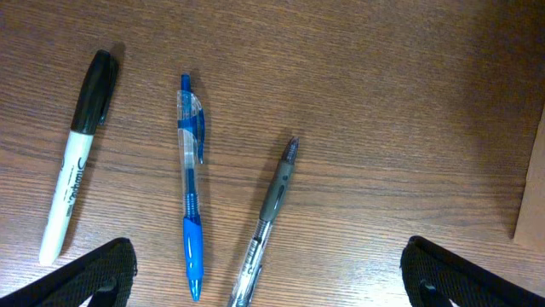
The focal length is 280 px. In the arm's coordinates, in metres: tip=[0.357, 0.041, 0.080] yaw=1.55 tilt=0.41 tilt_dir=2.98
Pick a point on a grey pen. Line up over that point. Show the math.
Grey pen: at (250, 269)
Spot straight below the gripper: (264, 200)
Offset right in the image ≈ -0.008 m
Offset up in the image ≈ -0.045 m
Image right, in the arm's axes = (cos(yaw), sin(yaw)) = (cos(1.55), sin(1.55)) = (0.021, 1.000)
Image up, in the arm's axes = (-sin(yaw), cos(yaw)) = (-1.000, 0.021)
Move = offset right × image right + offset up × image up = -0.008 × (0.021, 1.000) + (-0.045) × (-1.000, 0.021) = (0.045, -0.009) m
Target = tip + move = (0.357, 0.041) + (0.045, -0.009) = (0.402, 0.032) m
Distance to move = √(0.045² + (-0.009)²) = 0.046 m
Lined up before the move (within 0.02 m)? 0.046 ≥ 0.02, so no
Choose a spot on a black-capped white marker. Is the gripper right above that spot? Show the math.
Black-capped white marker: at (99, 82)
Spot straight below the gripper: (264, 200)
Offset right in the image ≈ -0.098 m
Offset up in the image ≈ 0.072 m
Image right, in the arm's axes = (cos(yaw), sin(yaw)) = (cos(1.55), sin(1.55)) = (0.021, 1.000)
Image up, in the arm's axes = (-sin(yaw), cos(yaw)) = (-1.000, 0.021)
Move = offset right × image right + offset up × image up = -0.098 × (0.021, 1.000) + 0.072 × (-1.000, 0.021) = (-0.074, -0.096) m
Target = tip + move = (0.357, 0.041) + (-0.074, -0.096) = (0.283, -0.055) m
Distance to move = √((-0.074)² + (-0.096)²) = 0.121 m
Lined up (within 0.02 m)? 0.121 ≥ 0.02, so no
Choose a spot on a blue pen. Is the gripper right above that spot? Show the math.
Blue pen: at (190, 109)
Spot straight below the gripper: (264, 200)
Offset right in the image ≈ -0.045 m
Offset up in the image ≈ 0.057 m
Image right, in the arm's axes = (cos(yaw), sin(yaw)) = (cos(1.55), sin(1.55)) = (0.021, 1.000)
Image up, in the arm's axes = (-sin(yaw), cos(yaw)) = (-1.000, 0.021)
Move = offset right × image right + offset up × image up = -0.045 × (0.021, 1.000) + 0.057 × (-1.000, 0.021) = (-0.058, -0.044) m
Target = tip + move = (0.357, 0.041) + (-0.058, -0.044) = (0.299, -0.003) m
Distance to move = √((-0.058)² + (-0.044)²) = 0.073 m
Lined up (within 0.02 m)? 0.073 ≥ 0.02, so no
